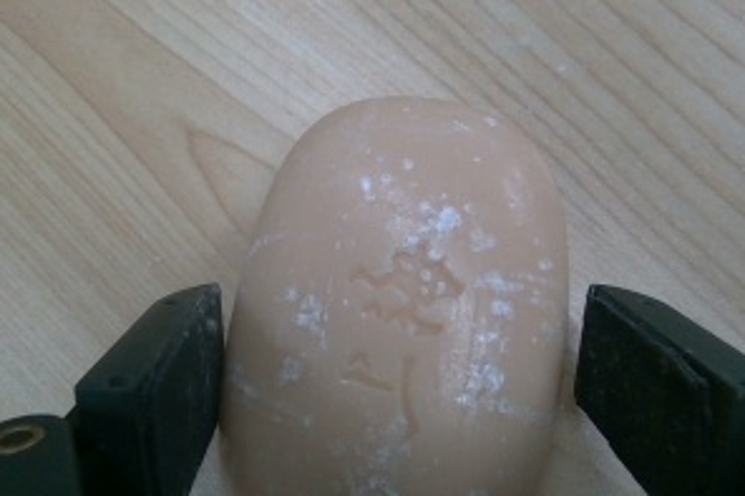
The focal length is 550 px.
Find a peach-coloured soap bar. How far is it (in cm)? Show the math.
Pixel: (393, 346)
Endpoints: (229, 334), (560, 363)
Span in the image = √((560 - 229)² + (363 - 334)²) = 332 px
Physical span ≈ 4.8 cm
Depth = focal length · physical span / span in the image = 550 · 4.8 / 332 = 8.0 cm
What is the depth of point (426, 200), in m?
0.08
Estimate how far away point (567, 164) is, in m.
0.12
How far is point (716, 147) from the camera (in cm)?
11.3
